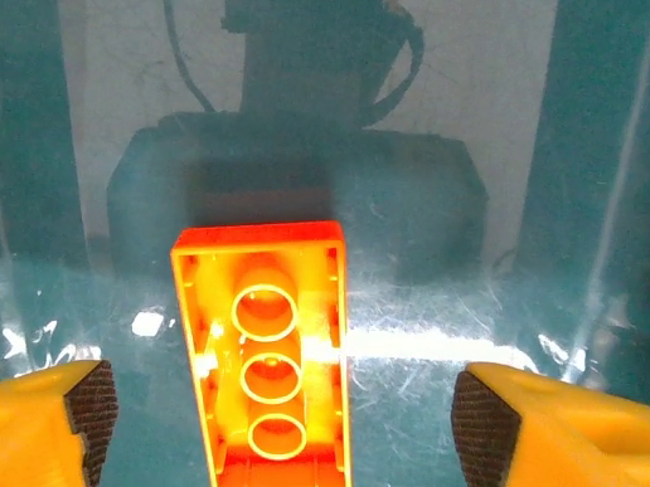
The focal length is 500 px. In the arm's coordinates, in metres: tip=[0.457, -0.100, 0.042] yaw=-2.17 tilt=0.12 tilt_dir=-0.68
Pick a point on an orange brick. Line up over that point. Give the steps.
Orange brick: pixel (267, 364)
Going straight down, the gripper lands at: (283, 359)
Error right in the picture ≈ -0.004 m
Error up in the picture ≈ -0.005 m
Picture right, in the arm's axes = (cos(yaw), sin(yaw)) = (cos(-2.17), sin(-2.17)) = (-0.564, -0.826)
Picture up, in the arm's axes = (-sin(yaw), cos(yaw)) = (0.826, -0.564)
Move = error right · picture right + error up · picture up = -0.004 · (-0.564, -0.826) + (-0.005) · (0.826, -0.564) = (-0.002, 0.006) m
Target = tip + move = (0.457, -0.100) + (-0.002, 0.006) = (0.455, -0.094) m
Length of the move = √((-0.002)² + 0.006²) = 0.006 m
Already lined up (within 0.02 m)? 0.006 < 0.02, so yes
